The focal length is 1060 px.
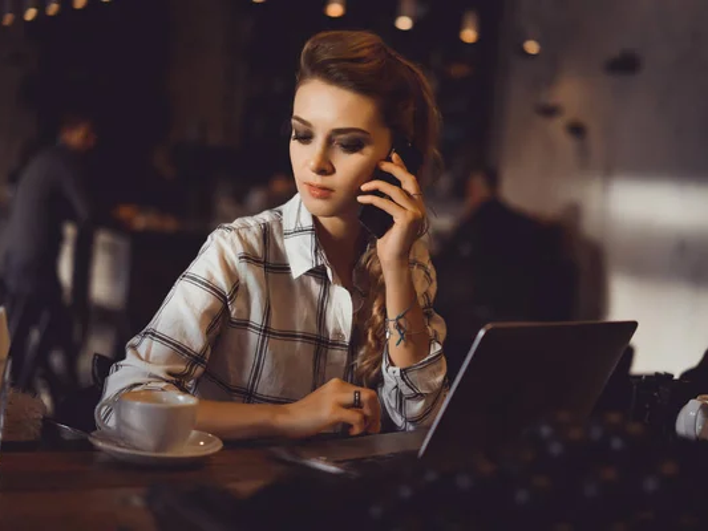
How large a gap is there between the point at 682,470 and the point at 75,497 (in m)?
0.66

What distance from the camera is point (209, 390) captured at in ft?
6.30

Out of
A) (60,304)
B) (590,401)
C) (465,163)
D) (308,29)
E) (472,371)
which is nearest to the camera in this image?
(472,371)

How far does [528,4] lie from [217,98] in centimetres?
389

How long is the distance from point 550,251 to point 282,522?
6390 mm

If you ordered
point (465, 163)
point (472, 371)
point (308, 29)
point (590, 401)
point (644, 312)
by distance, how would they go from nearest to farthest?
point (472, 371) → point (590, 401) → point (644, 312) → point (465, 163) → point (308, 29)

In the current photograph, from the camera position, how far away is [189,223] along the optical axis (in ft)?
32.2

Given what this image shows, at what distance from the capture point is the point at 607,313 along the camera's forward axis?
703cm

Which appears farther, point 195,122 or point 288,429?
point 195,122

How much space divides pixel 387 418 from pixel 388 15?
8062 millimetres

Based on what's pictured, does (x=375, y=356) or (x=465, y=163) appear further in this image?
(x=465, y=163)

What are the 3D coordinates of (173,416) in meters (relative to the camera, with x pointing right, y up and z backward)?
(-0.23, -0.19, -1.35)

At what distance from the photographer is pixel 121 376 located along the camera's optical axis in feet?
5.42

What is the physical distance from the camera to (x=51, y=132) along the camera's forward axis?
9.94 m

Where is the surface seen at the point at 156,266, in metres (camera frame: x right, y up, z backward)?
(-1.23, 0.00, -6.59)

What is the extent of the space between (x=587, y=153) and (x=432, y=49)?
2305 mm

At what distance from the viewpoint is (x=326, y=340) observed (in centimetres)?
199

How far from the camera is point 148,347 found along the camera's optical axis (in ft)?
5.59

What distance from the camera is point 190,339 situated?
1.74m

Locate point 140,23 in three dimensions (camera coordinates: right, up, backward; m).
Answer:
(-2.11, 2.39, -10.44)

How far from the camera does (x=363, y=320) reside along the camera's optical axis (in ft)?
6.70

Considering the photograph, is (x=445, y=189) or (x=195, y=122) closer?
(x=445, y=189)

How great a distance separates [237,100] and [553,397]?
9659 millimetres
